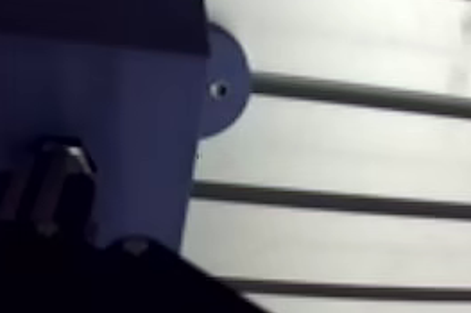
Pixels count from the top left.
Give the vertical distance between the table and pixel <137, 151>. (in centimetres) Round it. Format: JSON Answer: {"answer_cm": 7}
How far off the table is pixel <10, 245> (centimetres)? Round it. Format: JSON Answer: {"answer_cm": 13}
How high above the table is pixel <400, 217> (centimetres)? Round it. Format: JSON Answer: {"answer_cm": 0}
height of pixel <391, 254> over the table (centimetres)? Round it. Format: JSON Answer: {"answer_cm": 0}
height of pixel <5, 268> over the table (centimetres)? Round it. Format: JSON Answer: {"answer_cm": 14}
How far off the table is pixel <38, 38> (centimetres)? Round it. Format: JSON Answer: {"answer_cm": 7}
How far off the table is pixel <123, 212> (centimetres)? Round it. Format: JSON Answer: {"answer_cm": 7}
